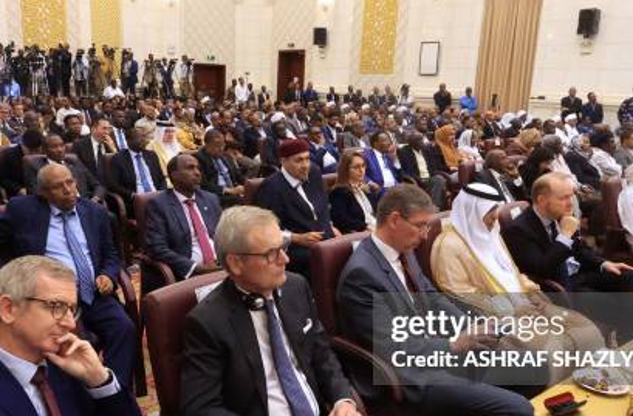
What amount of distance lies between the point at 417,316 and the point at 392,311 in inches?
5.7

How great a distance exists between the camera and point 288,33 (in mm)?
18274

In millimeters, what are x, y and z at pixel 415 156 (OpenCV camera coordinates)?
(1108, -569, 6682)

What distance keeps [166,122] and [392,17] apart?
1047 cm

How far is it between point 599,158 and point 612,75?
5.97m

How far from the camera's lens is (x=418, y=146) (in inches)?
266

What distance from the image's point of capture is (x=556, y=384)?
8.29 feet

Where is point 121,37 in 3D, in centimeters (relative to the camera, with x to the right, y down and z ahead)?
(-527, -458, 1575)

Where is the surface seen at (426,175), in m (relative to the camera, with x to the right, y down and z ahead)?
(1.24, -0.36, 6.73)

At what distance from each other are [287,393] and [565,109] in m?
11.3

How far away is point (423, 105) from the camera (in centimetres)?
1500

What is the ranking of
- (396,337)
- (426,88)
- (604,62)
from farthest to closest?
1. (426,88)
2. (604,62)
3. (396,337)

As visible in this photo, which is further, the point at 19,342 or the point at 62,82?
the point at 62,82

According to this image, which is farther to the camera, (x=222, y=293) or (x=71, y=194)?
(x=71, y=194)

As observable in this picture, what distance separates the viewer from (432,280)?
3039 mm

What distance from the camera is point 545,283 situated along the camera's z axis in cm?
324

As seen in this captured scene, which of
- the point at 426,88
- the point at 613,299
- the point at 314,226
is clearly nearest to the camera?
the point at 613,299

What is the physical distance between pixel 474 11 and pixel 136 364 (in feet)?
43.2

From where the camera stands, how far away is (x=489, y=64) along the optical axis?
14032 millimetres

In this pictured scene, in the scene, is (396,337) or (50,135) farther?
(50,135)

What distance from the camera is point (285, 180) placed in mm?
4054

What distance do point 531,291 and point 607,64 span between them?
34.8ft

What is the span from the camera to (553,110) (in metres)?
12.8
